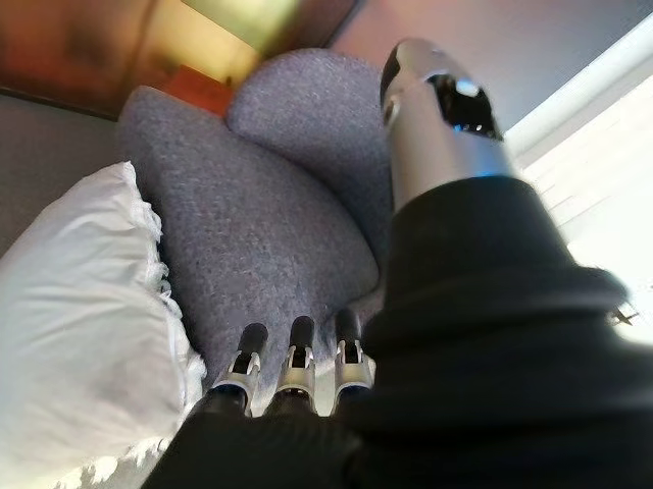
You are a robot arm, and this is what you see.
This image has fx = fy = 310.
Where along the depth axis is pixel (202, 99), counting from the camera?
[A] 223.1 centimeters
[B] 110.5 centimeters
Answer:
B
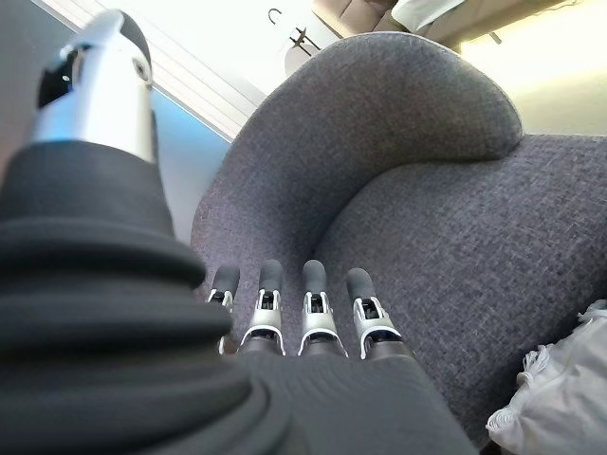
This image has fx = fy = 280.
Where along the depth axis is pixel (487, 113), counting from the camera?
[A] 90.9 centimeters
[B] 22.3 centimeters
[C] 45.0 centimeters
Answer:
C
